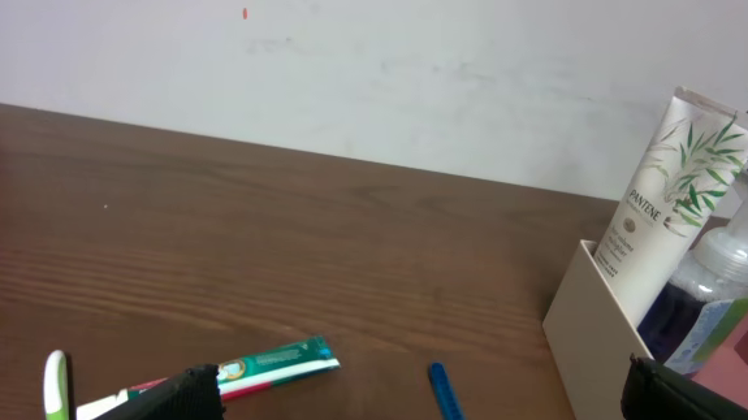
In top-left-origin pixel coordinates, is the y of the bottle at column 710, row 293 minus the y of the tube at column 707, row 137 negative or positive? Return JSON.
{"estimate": "positive"}

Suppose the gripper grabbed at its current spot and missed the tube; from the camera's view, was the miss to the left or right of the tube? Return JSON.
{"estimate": "left"}

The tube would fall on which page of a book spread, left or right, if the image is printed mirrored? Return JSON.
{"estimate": "left"}

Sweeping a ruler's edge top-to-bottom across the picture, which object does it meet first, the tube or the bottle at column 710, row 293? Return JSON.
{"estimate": "the tube"}

